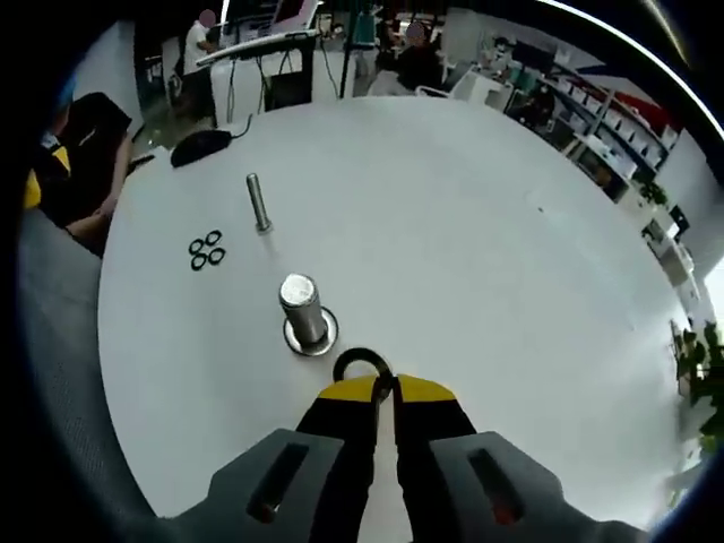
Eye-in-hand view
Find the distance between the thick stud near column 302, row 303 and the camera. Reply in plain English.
It's 10.1 centimetres away.
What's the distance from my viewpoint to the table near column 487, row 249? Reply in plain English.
Close to 23.4 centimetres.
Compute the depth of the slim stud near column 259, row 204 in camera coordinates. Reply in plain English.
I'd say 17.6 centimetres.
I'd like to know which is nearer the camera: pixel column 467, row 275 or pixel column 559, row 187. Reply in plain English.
Pixel column 467, row 275, it seems.
